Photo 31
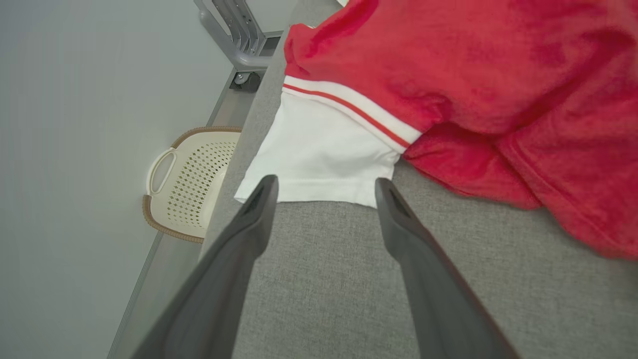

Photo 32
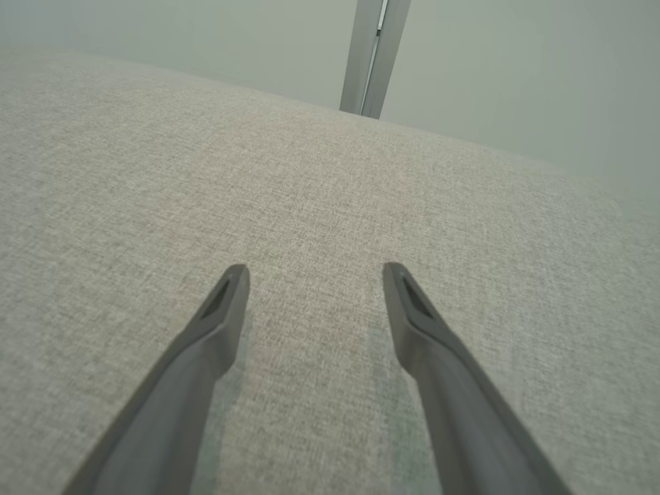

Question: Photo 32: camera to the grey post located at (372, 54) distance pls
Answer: The grey post located at (372, 54) sits about 19.1 in away.

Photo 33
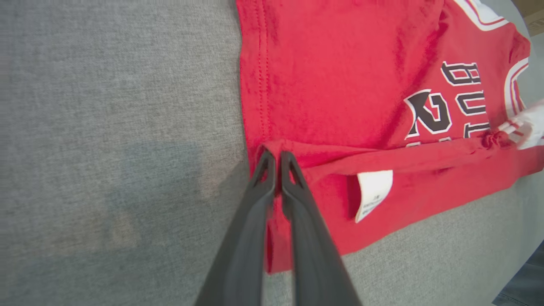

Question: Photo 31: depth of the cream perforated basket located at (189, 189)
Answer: 20.8 in, roughly.

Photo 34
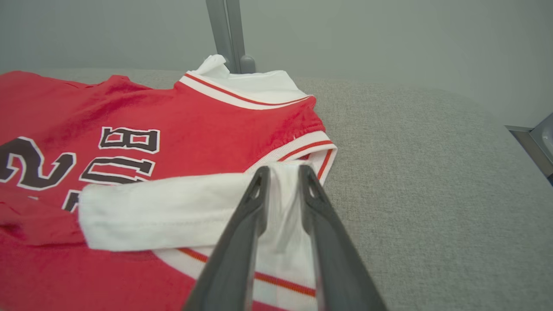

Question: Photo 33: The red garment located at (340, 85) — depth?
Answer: The camera is 6.2 in from the red garment located at (340, 85).

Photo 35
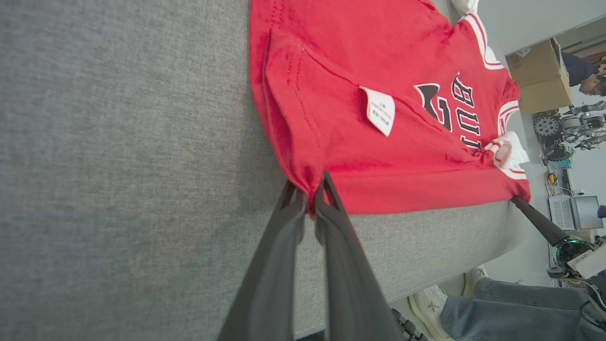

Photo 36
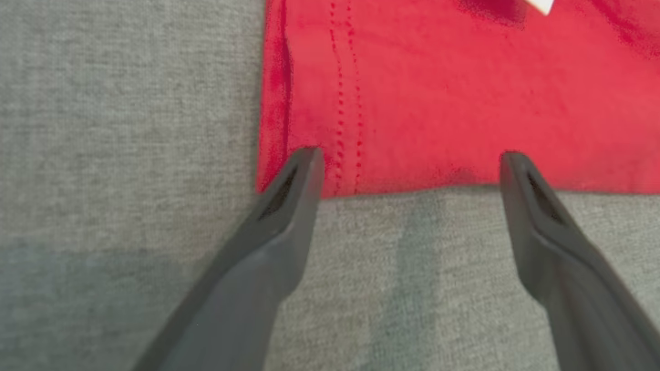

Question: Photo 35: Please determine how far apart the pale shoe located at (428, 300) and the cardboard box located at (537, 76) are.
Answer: 38.0 in

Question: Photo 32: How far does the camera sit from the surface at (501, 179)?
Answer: That's 8.5 in.

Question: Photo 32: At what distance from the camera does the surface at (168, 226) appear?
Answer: Around 5.1 in.

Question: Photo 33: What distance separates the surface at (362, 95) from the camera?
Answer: 6.4 in, roughly.

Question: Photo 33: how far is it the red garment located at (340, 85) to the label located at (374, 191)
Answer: It comes to 3.2 in.

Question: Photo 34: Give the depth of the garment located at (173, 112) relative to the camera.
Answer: 7.8 in from the camera.

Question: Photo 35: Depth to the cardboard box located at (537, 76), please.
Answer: Maybe 34.2 in.

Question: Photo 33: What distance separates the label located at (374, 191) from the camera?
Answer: Its depth is about 5.7 in.

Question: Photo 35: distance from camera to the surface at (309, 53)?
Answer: Maybe 5.4 in.

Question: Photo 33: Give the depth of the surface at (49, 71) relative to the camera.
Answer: The depth is 3.7 in.

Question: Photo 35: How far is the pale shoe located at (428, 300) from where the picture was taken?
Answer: About 25.8 in.

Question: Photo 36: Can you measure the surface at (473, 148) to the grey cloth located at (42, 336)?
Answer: Close to 4.1 in.

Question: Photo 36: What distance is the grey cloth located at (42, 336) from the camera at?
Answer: That's 3.5 in.

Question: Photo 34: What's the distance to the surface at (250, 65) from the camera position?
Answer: It's 20.6 in away.

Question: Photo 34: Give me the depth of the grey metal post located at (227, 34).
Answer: Looks like 18.6 in.

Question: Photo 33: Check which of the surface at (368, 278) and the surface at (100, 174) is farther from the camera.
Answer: The surface at (368, 278), by depth.

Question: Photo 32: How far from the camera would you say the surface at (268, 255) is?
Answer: That's 5.1 in.

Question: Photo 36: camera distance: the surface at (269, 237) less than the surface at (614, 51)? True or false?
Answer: True.

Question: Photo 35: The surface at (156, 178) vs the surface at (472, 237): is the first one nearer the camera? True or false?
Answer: True.

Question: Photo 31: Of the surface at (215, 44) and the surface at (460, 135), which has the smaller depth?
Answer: The nearer one is the surface at (460, 135).

